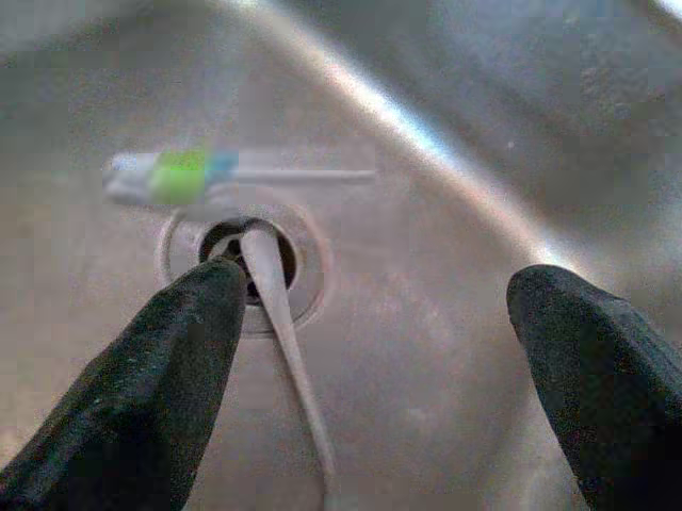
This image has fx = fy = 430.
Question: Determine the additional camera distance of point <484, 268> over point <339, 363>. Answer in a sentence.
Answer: The front-to-back separation from point <339, 363> back to point <484, 268> is 0.054 meters.

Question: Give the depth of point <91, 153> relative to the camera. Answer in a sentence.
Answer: In this image, the depth of point <91, 153> is roughly 0.214 meters.

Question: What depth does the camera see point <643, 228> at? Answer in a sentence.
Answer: From the lens, point <643, 228> is about 0.223 meters away.

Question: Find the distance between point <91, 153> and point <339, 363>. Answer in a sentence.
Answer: The segment joining point <91, 153> and point <339, 363> has a length of 0.164 meters.

